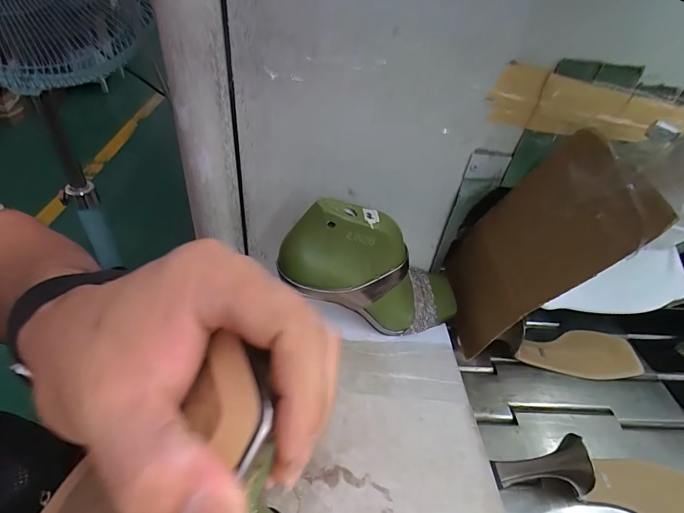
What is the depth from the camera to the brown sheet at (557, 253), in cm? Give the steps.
Opposite edges: (454, 329), (661, 194)
Physical span across the line of sight ≈ 26.1 cm
Apparent span = √((661 − 454)² + (329 − 194)²) = 247 px
Focal length ≈ 360 px
Distance = focal length × physical span ÷ apparent span = 360 × 26.1 ÷ 247 = 38.0 cm
